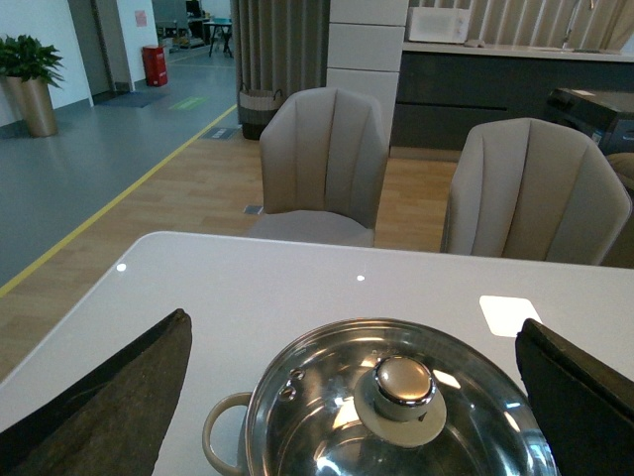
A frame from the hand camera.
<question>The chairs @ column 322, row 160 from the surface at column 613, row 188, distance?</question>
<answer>953 millimetres</answer>
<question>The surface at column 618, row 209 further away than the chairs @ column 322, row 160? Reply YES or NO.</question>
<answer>NO</answer>
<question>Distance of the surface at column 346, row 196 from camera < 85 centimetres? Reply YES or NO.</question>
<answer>NO</answer>
